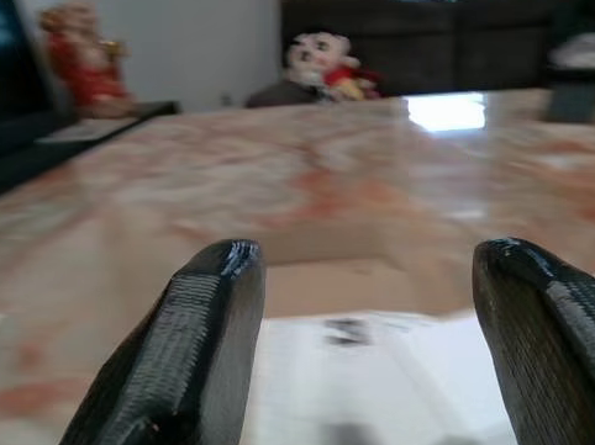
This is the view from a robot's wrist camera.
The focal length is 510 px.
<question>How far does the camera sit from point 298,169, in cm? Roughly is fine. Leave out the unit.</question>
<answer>57</answer>
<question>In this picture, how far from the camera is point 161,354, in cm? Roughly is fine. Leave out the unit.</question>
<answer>6</answer>
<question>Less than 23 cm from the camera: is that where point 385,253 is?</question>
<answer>No</answer>
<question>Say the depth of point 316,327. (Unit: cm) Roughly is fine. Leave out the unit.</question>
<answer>27</answer>
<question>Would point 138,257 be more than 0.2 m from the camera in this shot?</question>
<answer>Yes</answer>
